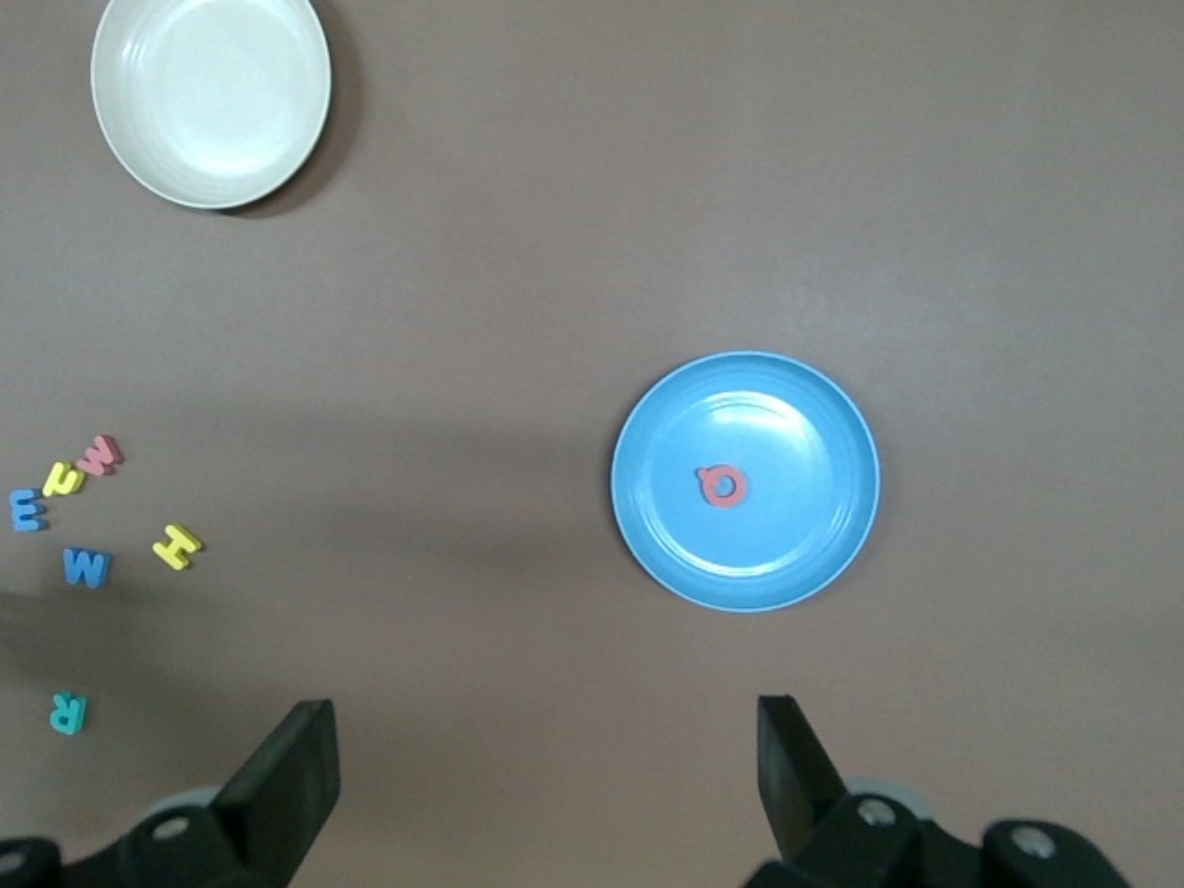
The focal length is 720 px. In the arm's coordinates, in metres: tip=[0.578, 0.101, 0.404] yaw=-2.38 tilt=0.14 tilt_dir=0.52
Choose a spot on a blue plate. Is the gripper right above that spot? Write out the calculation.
Blue plate: at (794, 444)
Spot straight below the gripper: (647, 481)
Gap right in the picture ≈ 0.112 m
Gap up in the picture ≈ 0.028 m
Picture right, in the arm's axes = (cos(yaw), sin(yaw)) = (cos(-2.38), sin(-2.38)) = (-0.724, -0.690)
Picture up, in the arm's axes = (-sin(yaw), cos(yaw)) = (0.690, -0.724)
Move = gap right * picture right + gap up * picture up = 0.112 * (-0.724, -0.690) + 0.028 * (0.690, -0.724) = (-0.062, -0.098) m
Goal = tip + move = (0.578, 0.101) + (-0.062, -0.098) = (0.516, 0.003) m
Distance to move = sqrt((-0.062)^2 + (-0.098)^2) = 0.116 m
Lined up (within 0.02 m)? 0.116 >= 0.02, so no
